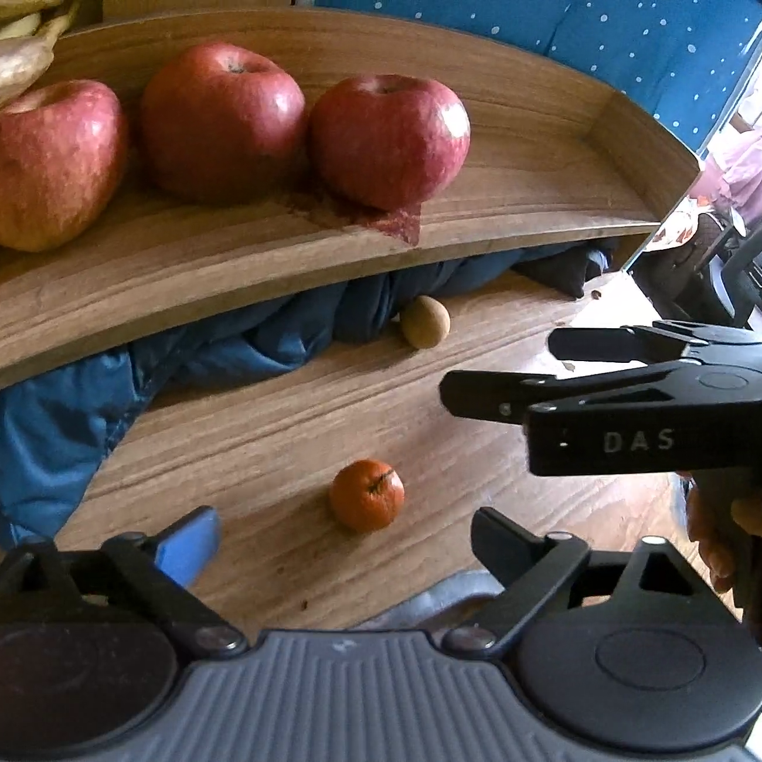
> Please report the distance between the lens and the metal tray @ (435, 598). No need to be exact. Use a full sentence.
Measured from the camera, the metal tray @ (435, 598) is 16 centimeters away.
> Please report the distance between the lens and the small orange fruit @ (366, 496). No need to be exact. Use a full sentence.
Measured from the camera, the small orange fruit @ (366, 496) is 17 centimeters away.
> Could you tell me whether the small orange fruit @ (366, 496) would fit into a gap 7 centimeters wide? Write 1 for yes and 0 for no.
1
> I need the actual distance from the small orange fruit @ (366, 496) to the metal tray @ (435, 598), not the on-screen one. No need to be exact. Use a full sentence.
Measured in 3D, the distance from the small orange fruit @ (366, 496) to the metal tray @ (435, 598) is 5 centimeters.
